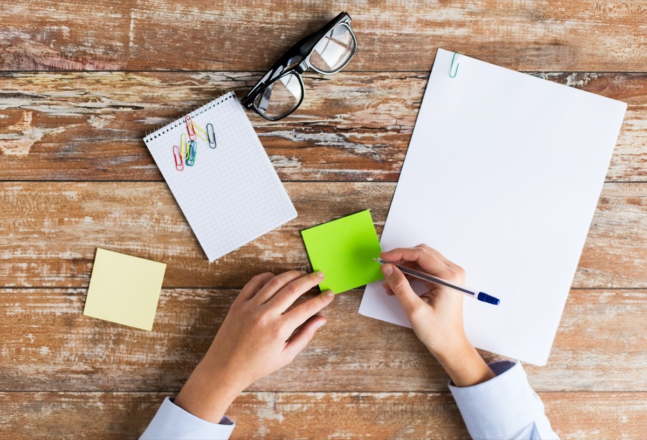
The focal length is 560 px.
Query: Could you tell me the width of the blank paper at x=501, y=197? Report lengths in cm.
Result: I'd put it at 21.2 centimeters.
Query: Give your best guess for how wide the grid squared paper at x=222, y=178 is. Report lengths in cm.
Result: I'd say 10.7 centimeters.
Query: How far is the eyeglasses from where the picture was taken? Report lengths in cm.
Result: Looks like 56.9 centimeters.
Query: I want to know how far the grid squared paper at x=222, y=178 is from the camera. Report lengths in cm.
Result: About 59.5 centimeters from the camera.
